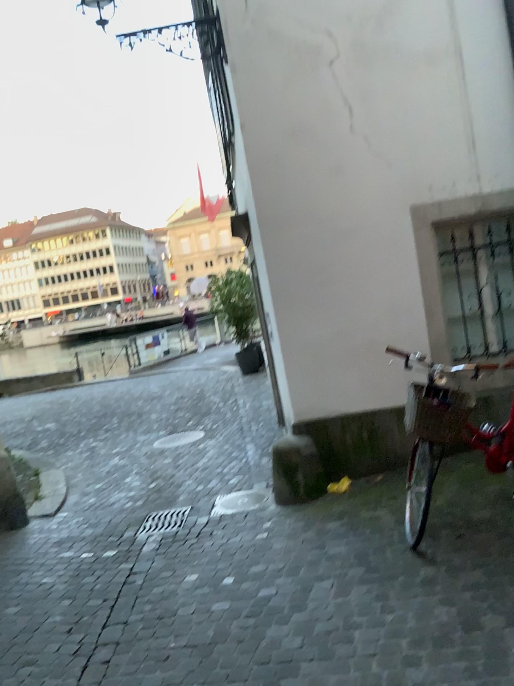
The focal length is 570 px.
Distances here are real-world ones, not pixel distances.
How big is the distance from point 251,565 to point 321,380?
1.73 meters

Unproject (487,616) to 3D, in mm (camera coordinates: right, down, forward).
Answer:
(988, 1198, 2438)

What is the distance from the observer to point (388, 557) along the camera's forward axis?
10.4 feet

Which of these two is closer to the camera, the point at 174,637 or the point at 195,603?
the point at 174,637

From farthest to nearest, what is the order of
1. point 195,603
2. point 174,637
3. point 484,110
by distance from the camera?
point 484,110
point 195,603
point 174,637

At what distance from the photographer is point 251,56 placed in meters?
4.48

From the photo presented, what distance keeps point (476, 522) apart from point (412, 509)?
573 millimetres

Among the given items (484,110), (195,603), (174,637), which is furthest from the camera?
(484,110)

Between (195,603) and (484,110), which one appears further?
(484,110)

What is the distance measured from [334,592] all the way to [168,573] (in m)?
1.21

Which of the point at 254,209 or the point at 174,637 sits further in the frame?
the point at 254,209

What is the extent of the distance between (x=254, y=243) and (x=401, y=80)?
66.9 inches

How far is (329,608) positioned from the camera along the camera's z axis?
276 centimetres

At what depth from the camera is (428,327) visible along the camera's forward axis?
4.64 m

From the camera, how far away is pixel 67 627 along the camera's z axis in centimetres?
315

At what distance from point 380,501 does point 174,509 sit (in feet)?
6.08

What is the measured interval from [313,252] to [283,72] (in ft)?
4.66

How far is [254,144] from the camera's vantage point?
14.9ft

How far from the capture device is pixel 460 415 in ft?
9.94

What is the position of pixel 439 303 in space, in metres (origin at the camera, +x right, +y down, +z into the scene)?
(1.51, -0.27, 4.69)

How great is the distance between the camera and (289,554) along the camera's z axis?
11.5ft

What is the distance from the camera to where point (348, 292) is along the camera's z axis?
4648mm

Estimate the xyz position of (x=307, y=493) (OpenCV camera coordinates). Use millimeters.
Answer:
(408, 1233, 4473)
